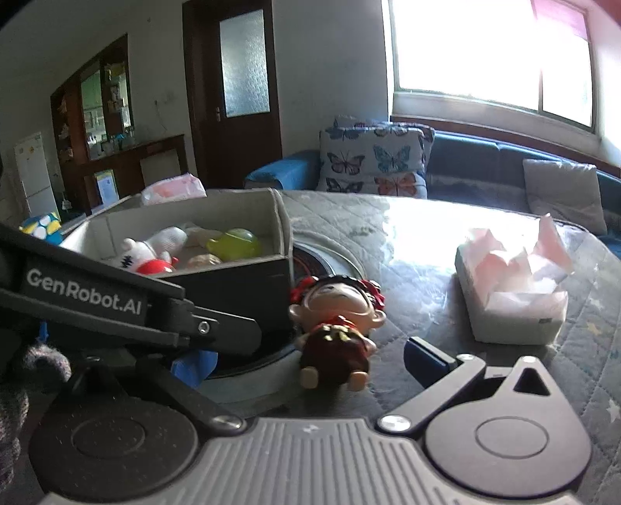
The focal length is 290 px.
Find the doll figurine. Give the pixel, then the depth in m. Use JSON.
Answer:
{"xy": [336, 326], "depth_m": 0.154}

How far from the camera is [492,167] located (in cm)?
145.6

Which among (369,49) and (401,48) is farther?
(401,48)

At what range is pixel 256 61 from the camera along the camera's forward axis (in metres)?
2.02

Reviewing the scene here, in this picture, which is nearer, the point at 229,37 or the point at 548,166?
the point at 548,166

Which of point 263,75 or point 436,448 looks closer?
point 436,448

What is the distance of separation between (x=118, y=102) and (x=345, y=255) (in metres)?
3.59

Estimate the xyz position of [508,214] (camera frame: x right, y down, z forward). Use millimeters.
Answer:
(377, -104, 449)

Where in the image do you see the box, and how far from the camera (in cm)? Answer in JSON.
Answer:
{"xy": [233, 280], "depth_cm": 20.3}

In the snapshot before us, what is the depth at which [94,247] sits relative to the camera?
33.7 centimetres

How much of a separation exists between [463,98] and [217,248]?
2.52 m

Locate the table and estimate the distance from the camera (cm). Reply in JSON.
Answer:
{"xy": [408, 240], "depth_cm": 36.8}

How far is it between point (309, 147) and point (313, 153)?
259mm

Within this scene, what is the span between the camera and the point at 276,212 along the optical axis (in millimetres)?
288

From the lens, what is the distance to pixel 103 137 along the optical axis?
3.23 metres

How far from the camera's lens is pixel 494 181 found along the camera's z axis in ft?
4.87

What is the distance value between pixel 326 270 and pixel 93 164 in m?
2.57

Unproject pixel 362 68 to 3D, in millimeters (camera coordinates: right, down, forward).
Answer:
(350, -1332, 1569)

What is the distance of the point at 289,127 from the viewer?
1929mm

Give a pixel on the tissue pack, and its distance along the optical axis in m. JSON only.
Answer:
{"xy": [512, 291], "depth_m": 0.176}

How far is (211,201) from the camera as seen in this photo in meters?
0.36
